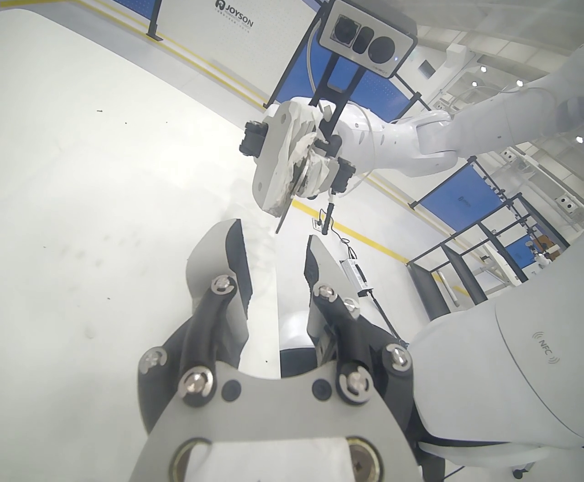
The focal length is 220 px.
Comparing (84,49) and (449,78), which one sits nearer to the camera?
(84,49)

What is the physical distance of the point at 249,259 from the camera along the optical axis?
12.75 inches

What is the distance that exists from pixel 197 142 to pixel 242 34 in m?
2.81

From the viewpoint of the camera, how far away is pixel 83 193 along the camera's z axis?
0.753 feet

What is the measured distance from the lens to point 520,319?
264mm

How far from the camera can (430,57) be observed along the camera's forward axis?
11.598 ft

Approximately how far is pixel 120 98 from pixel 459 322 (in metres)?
0.70

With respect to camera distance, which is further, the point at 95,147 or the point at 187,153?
the point at 187,153

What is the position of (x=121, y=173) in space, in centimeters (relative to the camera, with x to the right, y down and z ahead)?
(-21.1, -8.8, 27.4)

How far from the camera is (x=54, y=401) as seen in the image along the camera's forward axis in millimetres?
135

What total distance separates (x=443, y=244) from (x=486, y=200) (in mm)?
2964

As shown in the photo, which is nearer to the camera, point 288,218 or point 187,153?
point 187,153

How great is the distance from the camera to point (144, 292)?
0.693 ft

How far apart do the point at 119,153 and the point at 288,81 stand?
3.02 metres

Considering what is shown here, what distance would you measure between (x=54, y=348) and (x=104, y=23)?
3443mm

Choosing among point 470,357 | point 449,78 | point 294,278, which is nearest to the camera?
point 470,357

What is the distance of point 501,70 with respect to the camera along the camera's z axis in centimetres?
340.6

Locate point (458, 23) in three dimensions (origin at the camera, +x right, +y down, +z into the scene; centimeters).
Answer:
(308.0, -384.0, 335.7)

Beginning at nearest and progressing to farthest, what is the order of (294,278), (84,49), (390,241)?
(84,49) < (294,278) < (390,241)

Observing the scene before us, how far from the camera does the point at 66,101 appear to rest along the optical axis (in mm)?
286

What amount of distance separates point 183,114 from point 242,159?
15.0cm

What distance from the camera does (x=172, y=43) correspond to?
92.92 inches

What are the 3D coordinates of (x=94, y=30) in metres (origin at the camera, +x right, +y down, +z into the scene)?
(-1.807, -2.010, 1.818)
